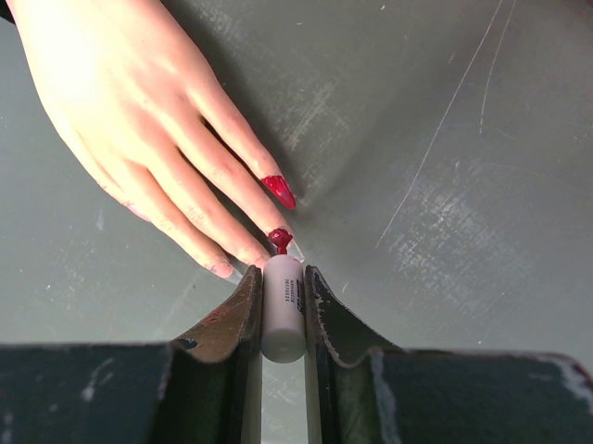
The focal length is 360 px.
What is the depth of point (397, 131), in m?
0.17
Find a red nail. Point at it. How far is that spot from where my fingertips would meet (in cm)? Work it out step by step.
Where the fingertips would meet: pixel (287, 274), depth ≈ 14.9 cm
Red nail: pixel (274, 184), depth ≈ 16.7 cm
Ahead = object depth − fingertip depth = 16.7 − 14.9 = 1.8 cm
Right of the fingertips ≈ -0.6 cm
Down from the fingertips ≈ -3.9 cm
Total distance = √(ahead² + right² + down²) = √(1.8² + (-0.6)² + (-3.9)²) = 4.3 cm
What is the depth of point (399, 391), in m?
0.03
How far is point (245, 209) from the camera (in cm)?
17.2
